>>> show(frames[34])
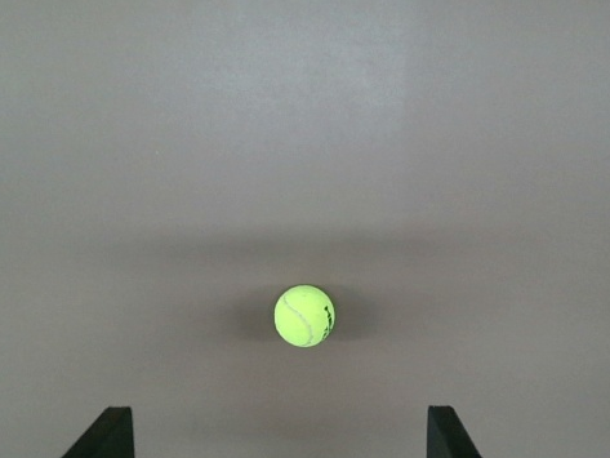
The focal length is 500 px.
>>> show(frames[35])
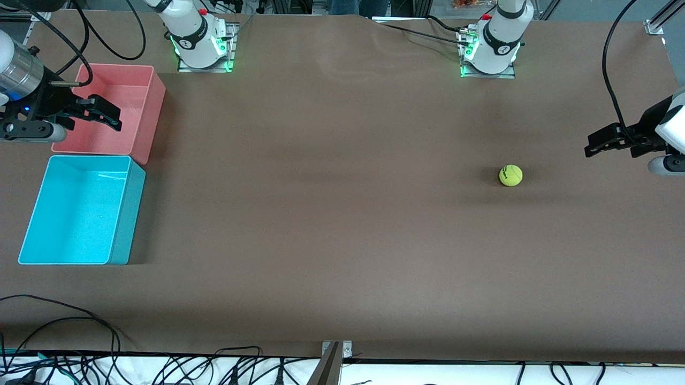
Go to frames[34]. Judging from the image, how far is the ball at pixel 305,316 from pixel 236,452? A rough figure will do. 9 inches.
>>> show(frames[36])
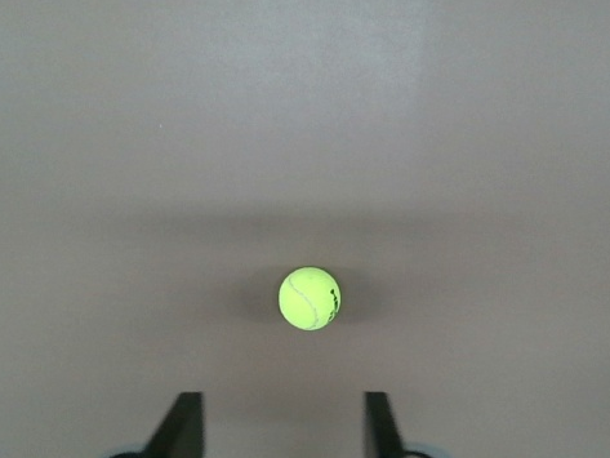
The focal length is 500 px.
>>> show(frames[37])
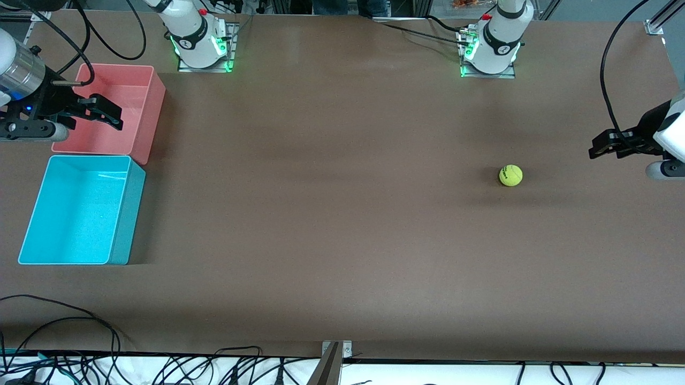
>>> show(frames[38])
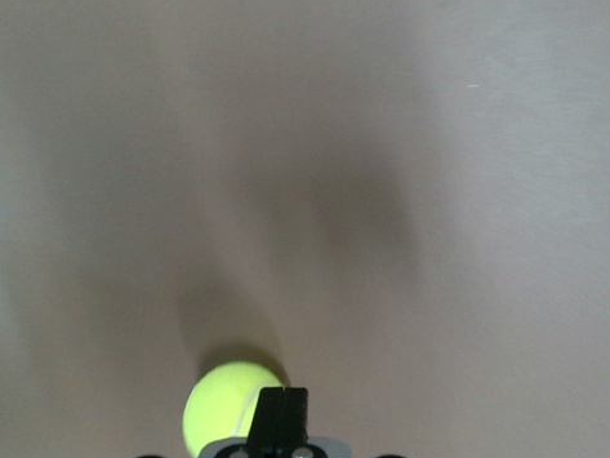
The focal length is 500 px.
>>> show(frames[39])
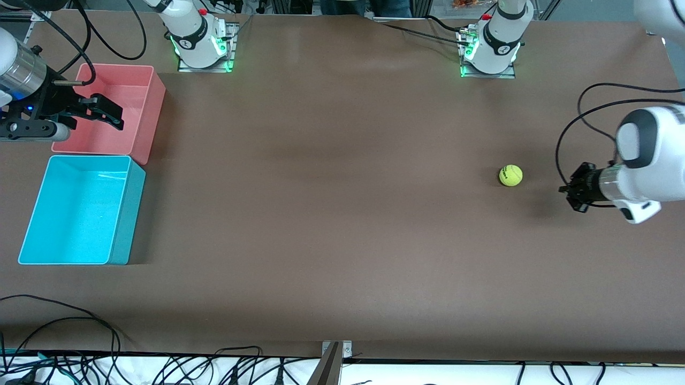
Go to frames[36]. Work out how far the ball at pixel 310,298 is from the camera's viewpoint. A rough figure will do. 20 inches.
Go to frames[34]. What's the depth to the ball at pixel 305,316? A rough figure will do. 20 inches.
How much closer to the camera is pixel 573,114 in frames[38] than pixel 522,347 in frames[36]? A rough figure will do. 13 inches.
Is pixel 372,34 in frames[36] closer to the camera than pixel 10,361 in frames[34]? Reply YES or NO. YES.
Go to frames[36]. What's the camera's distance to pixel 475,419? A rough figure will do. 23 inches.
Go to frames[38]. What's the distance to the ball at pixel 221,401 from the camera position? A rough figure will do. 11 inches.
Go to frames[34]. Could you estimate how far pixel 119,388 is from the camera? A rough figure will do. 23 inches.
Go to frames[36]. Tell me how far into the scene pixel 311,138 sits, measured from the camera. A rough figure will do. 20 inches.
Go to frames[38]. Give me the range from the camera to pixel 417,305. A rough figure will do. 11 inches.
